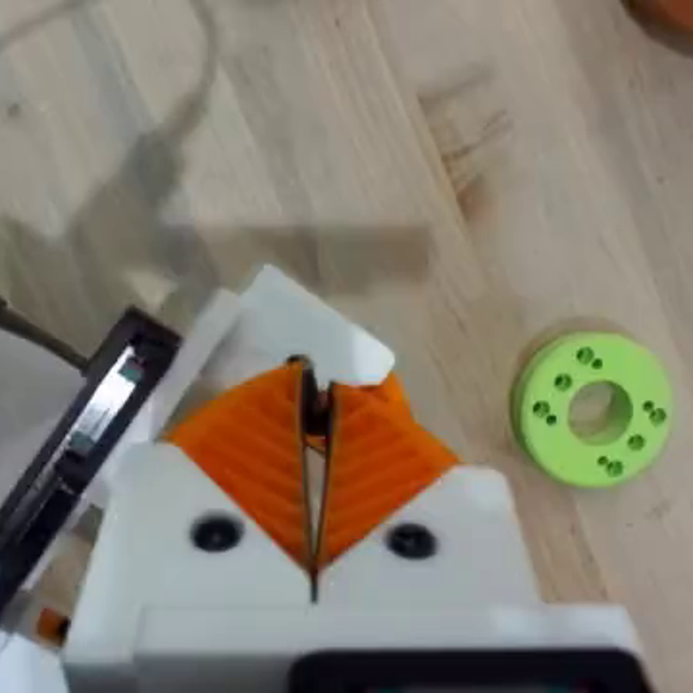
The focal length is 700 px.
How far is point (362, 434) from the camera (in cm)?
16.6
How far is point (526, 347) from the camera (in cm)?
40.8
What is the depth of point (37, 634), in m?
0.217
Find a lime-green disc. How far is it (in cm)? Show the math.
Location: (597, 455)
Opposite edges: (513, 410), (670, 410)
Span in the image = 670 - 513 = 157 px
Actual span: about 9.2 cm
Distance = focal length * actual span / span in the image = 700 * 9.2 / 157 = 41.0 cm
